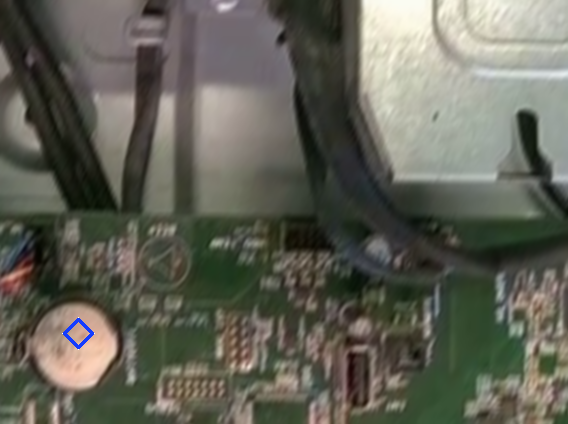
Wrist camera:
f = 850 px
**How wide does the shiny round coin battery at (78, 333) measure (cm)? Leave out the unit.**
2.0

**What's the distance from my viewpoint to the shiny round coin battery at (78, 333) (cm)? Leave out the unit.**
19.6

